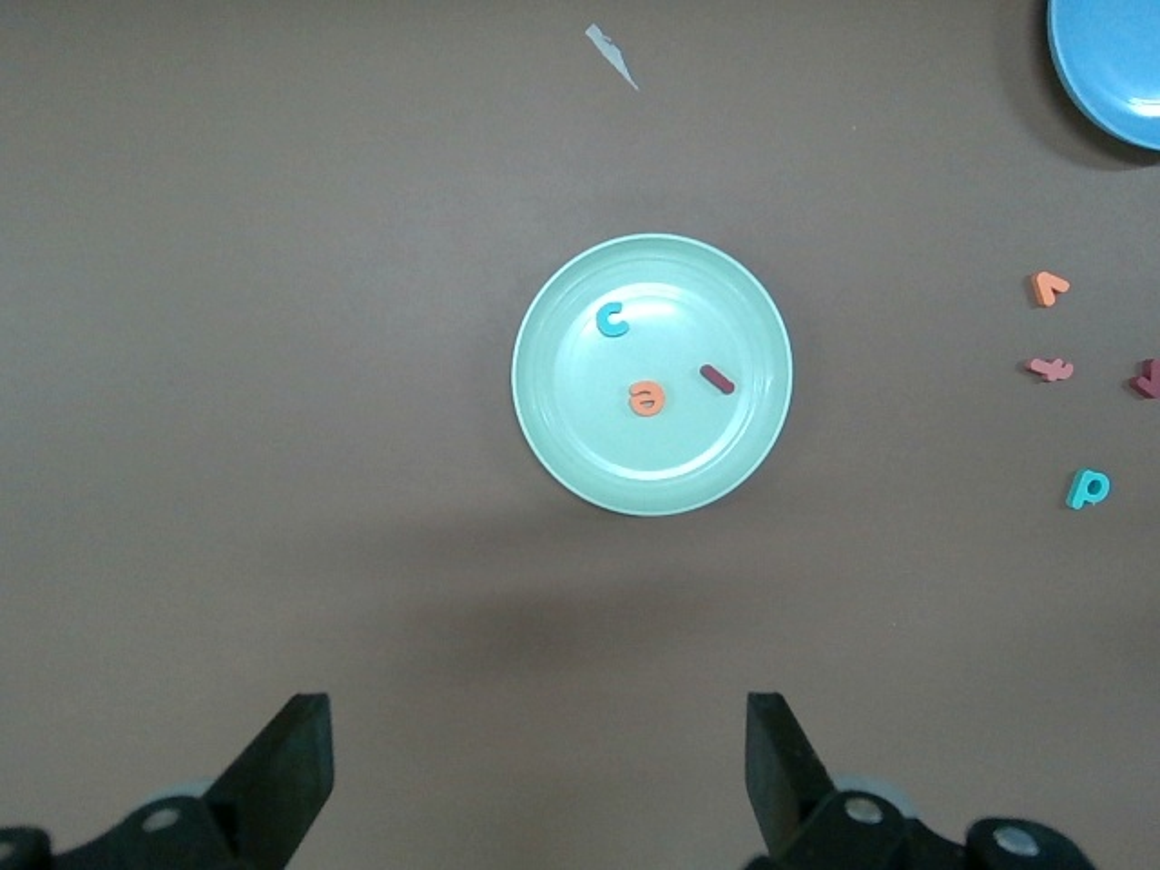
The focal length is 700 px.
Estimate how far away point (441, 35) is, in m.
0.48
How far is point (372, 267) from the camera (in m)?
0.50
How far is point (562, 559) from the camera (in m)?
0.53
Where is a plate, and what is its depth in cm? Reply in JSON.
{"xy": [655, 309], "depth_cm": 50.6}
